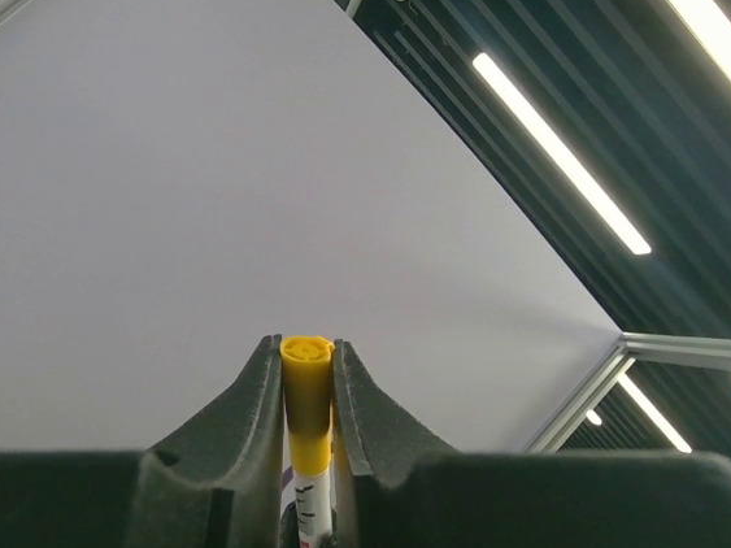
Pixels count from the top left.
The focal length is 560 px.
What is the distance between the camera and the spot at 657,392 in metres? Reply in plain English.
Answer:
The camera is separated from the spot at 657,392 by 3.56 metres.
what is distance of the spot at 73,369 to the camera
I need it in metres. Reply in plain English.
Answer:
The camera is separated from the spot at 73,369 by 0.75 metres.
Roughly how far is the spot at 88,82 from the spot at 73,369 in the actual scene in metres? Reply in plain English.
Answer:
The distance of the spot at 88,82 from the spot at 73,369 is about 0.41 metres.
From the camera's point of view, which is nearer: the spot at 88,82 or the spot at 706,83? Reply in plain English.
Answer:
In the depth comparison of the spot at 88,82 and the spot at 706,83, the closer one is the spot at 88,82.
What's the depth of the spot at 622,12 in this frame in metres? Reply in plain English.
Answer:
In this image, the depth of the spot at 622,12 is roughly 2.20 metres.
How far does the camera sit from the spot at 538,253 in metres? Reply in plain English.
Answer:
Looking through the camera, the spot at 538,253 is about 0.96 metres away.
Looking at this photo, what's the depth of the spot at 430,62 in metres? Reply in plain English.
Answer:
The range from the camera to the spot at 430,62 is 3.10 metres.
